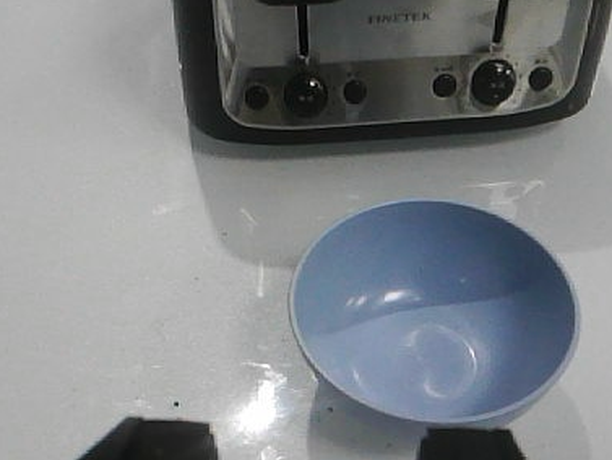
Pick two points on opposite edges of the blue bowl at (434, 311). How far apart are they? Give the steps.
Actual span ≈ 13.3 cm
Opposite edges: (290, 308), (576, 315)
Apparent span = sqrt((576 - 290)^2 + (315 - 308)^2) = 286 px
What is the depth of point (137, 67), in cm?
58.7
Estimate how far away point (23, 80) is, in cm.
57.7
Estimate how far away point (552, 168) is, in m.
0.510
